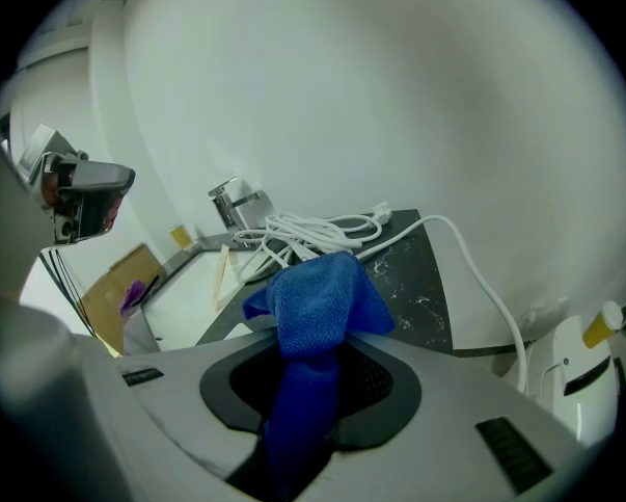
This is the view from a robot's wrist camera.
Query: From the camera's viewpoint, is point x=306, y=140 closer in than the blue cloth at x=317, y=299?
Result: No
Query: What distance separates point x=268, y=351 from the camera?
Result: 7.2 cm
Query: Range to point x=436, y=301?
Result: 14.8 cm
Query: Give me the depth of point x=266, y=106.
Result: 32.1 cm
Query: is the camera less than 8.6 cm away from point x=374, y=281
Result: No
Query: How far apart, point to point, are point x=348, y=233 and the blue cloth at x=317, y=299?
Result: 25.1 cm
